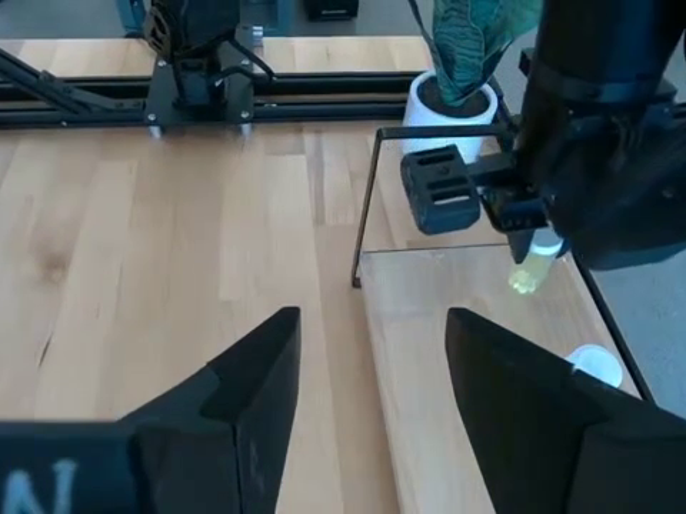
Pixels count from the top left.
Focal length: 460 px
The spot at pixel [87, 360] appears at a camera distance of 382 millimetres.
For the spot at pixel [659, 454] versus the spot at pixel [302, 454], the deeper object is the spot at pixel [302, 454].
From the lens, the spot at pixel [196, 46] is about 463 millimetres away.
